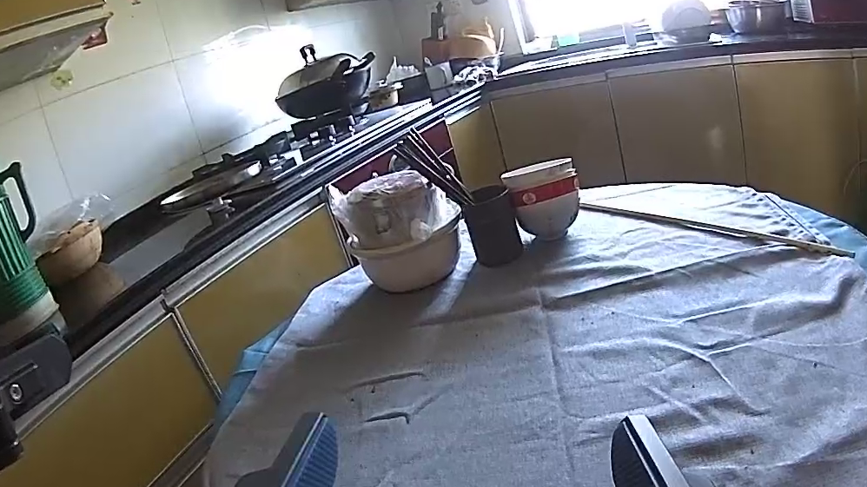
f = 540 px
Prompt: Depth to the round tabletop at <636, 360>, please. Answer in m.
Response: Maybe 0.524 m.

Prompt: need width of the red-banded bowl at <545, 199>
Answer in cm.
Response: My estimate is 10.0 cm.

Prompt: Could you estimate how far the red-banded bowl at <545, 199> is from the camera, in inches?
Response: Roughly 31.5 in from the viewpoint.

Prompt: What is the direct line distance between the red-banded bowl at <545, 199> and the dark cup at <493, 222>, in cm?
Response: roughly 8.5 cm

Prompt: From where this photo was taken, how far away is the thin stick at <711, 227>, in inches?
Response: Its depth is about 28.9 in.

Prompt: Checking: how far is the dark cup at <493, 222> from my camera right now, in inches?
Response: That's 31.8 in.

